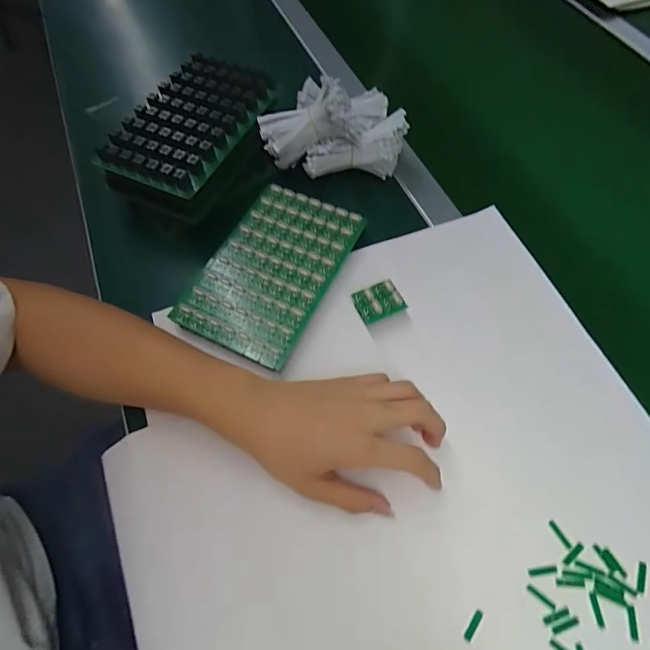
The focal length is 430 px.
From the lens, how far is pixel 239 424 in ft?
1.033

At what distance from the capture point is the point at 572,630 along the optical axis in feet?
0.963

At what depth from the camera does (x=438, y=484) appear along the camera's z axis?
1.078 feet

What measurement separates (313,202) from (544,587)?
15.43 inches

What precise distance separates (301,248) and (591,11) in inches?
26.12

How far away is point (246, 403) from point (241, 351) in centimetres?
7.8

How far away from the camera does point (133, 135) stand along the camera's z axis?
0.430 metres

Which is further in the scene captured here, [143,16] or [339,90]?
[143,16]

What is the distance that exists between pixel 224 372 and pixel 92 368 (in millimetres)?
113

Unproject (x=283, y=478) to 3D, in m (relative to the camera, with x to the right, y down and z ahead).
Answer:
(-0.030, 0.112, 0.314)

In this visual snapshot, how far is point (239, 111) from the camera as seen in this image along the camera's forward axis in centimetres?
44.3

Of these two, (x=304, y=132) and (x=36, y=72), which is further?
(x=36, y=72)

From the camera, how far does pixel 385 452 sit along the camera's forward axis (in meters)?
0.303

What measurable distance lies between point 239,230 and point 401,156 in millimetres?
210

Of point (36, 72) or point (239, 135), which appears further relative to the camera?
point (36, 72)

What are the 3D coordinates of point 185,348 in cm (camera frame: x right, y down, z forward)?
(-11.8, 2.0, 36.1)

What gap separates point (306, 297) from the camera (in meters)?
0.406

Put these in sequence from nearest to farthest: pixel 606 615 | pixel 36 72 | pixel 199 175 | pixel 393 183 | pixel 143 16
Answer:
pixel 606 615 < pixel 199 175 < pixel 393 183 < pixel 36 72 < pixel 143 16

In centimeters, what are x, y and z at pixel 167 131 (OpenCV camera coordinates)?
(-15.7, -19.3, 42.8)

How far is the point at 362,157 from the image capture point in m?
0.476

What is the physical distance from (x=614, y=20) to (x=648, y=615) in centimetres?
80.1

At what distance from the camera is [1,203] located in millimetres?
761

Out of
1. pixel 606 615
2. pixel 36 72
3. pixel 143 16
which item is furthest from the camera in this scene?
pixel 143 16
